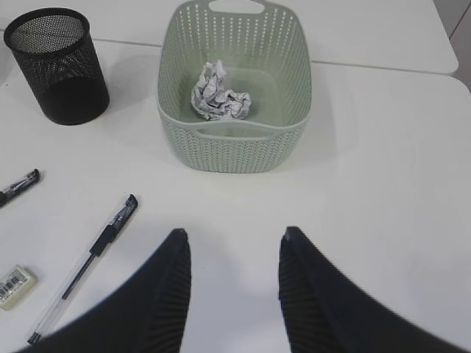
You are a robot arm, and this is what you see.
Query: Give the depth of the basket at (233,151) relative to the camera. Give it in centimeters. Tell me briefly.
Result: Maybe 35.0 cm.
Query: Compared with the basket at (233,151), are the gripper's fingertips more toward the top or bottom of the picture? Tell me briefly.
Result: The gripper's fingertips are closer to the bottom edge than the basket at (233,151).
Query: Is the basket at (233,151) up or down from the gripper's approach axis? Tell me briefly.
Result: Go down.
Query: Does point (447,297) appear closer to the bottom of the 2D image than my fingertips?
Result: Yes.
